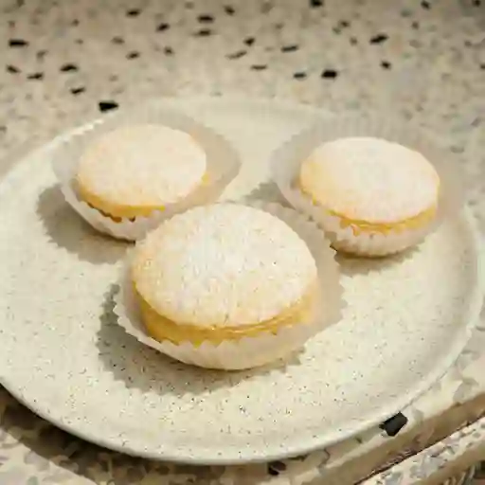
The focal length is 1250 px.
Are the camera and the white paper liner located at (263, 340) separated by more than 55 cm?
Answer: no
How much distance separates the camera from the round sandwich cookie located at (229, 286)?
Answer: 40.3 cm
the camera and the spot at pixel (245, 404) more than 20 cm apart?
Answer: yes
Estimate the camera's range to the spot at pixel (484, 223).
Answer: 48.1 cm
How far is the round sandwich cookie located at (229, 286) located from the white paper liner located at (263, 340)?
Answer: 2.0 cm
